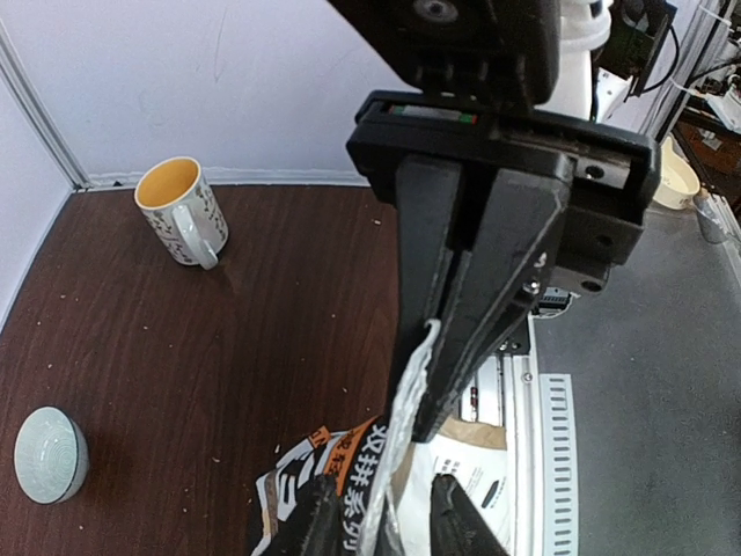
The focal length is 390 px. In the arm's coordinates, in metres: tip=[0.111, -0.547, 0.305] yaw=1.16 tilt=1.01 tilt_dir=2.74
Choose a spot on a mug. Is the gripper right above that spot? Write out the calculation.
Mug: at (178, 213)
Going straight down, the gripper lands at: (384, 492)
Gap right in the picture ≈ -0.229 m
Gap up in the picture ≈ 0.272 m
Picture right, in the arm's axes = (cos(yaw), sin(yaw)) = (cos(1.16), sin(1.16)) = (0.399, 0.917)
Picture up, in the arm's axes = (-sin(yaw), cos(yaw)) = (-0.917, 0.399)
Move = gap right * picture right + gap up * picture up = -0.229 * (0.399, 0.917) + 0.272 * (-0.917, 0.399) = (-0.341, -0.101) m
Goal = tip + move = (0.111, -0.547) + (-0.341, -0.101) = (-0.230, -0.648) m
Length of the move = sqrt((-0.341)^2 + (-0.101)^2) = 0.356 m
Lined up (within 0.02 m)? 0.356 >= 0.02, so no
